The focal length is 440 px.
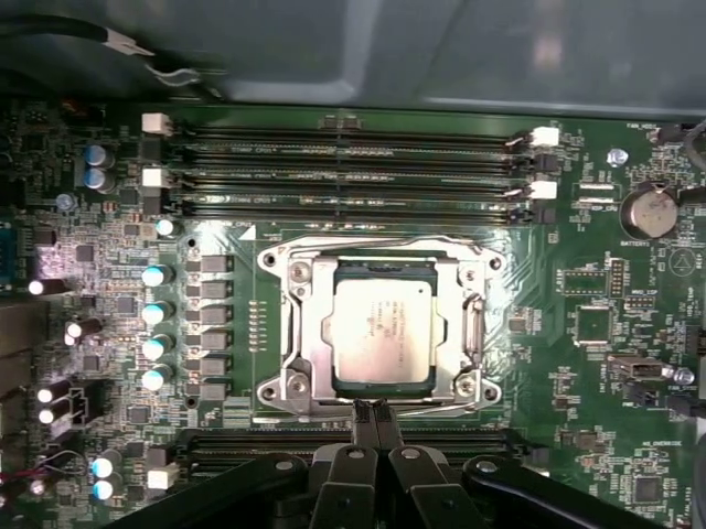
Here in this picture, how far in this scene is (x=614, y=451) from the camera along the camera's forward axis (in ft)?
0.638

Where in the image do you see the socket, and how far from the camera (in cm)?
[289,369], 18.0 cm

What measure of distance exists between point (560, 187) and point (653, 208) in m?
0.039

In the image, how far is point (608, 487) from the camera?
0.195 m

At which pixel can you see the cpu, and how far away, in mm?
(383, 330), 178 mm

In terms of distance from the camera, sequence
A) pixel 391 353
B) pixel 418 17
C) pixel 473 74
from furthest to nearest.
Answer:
pixel 391 353 > pixel 473 74 > pixel 418 17

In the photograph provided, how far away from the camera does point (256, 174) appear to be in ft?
0.590

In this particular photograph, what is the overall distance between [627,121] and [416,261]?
111 millimetres

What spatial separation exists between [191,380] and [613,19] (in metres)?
0.190

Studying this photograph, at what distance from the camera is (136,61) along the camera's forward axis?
0.146 meters

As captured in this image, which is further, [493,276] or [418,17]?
[493,276]

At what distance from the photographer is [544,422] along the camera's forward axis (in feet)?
0.630

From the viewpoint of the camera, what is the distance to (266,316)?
184 millimetres

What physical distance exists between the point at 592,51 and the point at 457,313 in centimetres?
10.2

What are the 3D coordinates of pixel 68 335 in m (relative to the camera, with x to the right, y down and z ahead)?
(-0.113, 0.025, 0.174)

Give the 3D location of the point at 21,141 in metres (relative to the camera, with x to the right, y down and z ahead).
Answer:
(-0.134, -0.053, 0.176)

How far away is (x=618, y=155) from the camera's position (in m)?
0.186

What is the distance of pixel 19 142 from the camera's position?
0.577 feet

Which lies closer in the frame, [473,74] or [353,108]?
[473,74]
